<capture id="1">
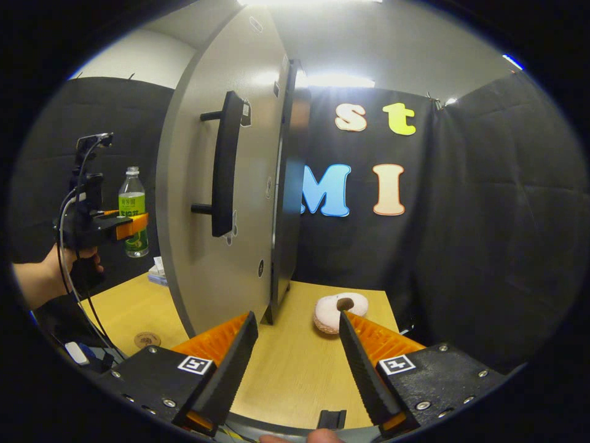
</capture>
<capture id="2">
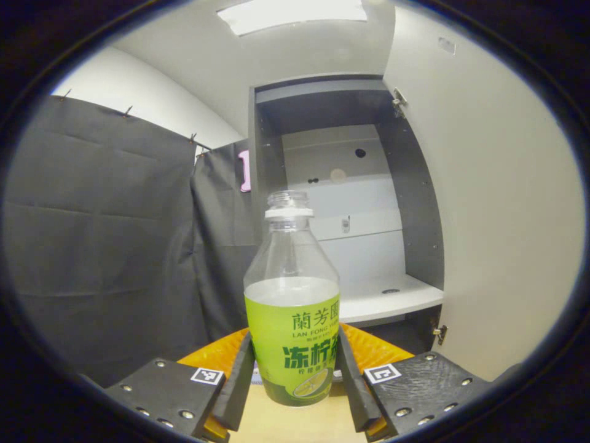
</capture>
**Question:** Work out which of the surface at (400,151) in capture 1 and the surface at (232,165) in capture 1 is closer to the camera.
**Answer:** surface at (232,165) in capture 1

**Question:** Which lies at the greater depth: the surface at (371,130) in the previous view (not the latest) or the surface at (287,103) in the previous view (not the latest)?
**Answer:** surface at (371,130) in the previous view (not the latest)

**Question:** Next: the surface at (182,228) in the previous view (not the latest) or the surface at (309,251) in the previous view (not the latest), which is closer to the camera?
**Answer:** surface at (182,228) in the previous view (not the latest)

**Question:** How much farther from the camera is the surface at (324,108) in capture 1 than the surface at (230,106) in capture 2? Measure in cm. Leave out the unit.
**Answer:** 41

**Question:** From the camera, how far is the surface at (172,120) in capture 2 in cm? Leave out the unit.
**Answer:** 36

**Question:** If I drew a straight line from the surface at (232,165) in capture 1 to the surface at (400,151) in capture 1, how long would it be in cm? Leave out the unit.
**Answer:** 99

